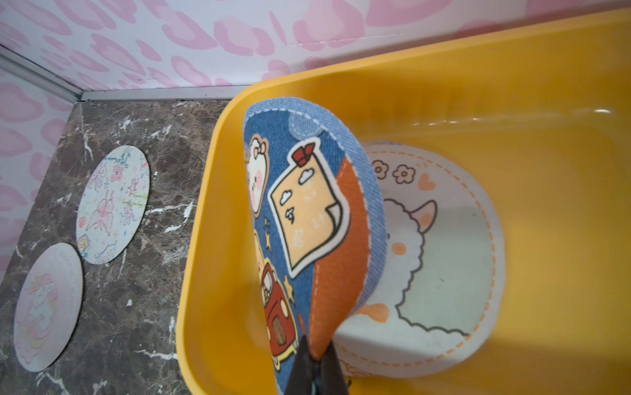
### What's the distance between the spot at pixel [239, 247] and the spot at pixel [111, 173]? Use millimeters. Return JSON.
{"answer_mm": 317}

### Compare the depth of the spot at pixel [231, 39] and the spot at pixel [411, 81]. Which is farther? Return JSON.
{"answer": "spot at pixel [231, 39]"}

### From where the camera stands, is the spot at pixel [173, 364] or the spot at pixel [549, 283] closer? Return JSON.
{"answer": "spot at pixel [549, 283]"}

